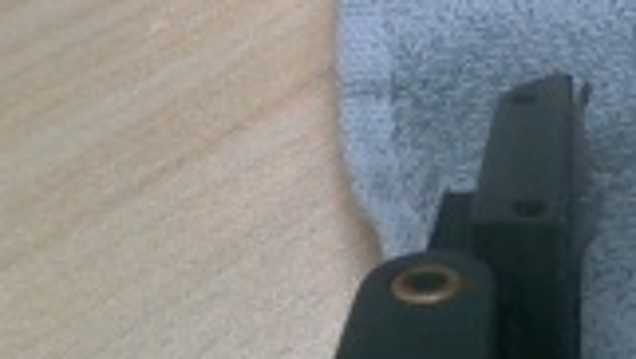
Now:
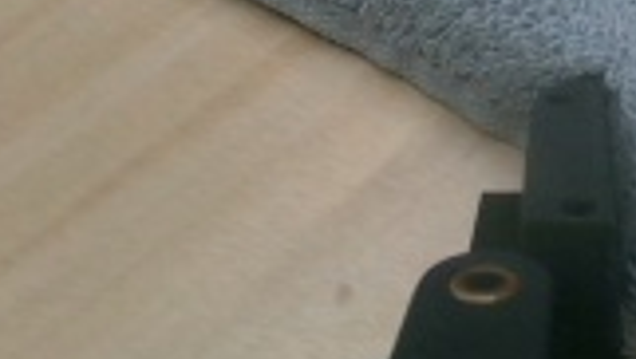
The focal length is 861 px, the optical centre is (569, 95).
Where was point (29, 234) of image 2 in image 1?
[250, 111]
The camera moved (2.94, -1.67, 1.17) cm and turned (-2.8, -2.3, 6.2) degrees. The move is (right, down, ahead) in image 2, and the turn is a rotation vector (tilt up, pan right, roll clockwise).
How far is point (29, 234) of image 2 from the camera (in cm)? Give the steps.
Same point in image 1: (250, 111)
Lens distortion: small
Corrected for the turn = (250, 111) rotated by (2.8, 2.3, -6.2) degrees = (290, 101)
Shift in x = 290 − 29 = 261 px
Pixels from centre = 290 − 569 = -279 px
Depth = (focal length × move right − pixels from centre × move ahead) / shift = (861 × 2.94 − (-279) × 1.17) / 261 = (2531.34 − (-326.43)) / 261 = 2857.77 / 261 = 10.9 cm
